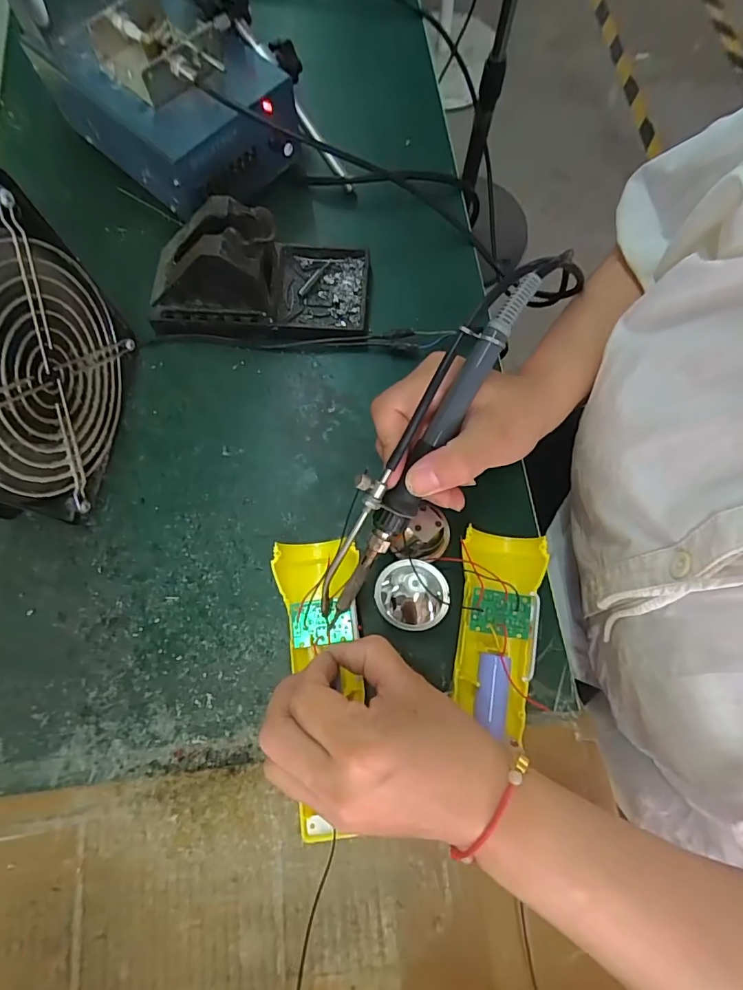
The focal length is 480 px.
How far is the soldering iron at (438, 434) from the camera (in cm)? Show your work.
Edge pixels: (570, 251), (321, 596)
True size across the line of sight: about 21.8 cm
Apparent size = sqrt((570 - 321)^2 + (596 - 251)^2) = 425 px
Distance from the camera = focal length * true size / apparent size = 480 * 21.8 / 425 = 24.6 cm
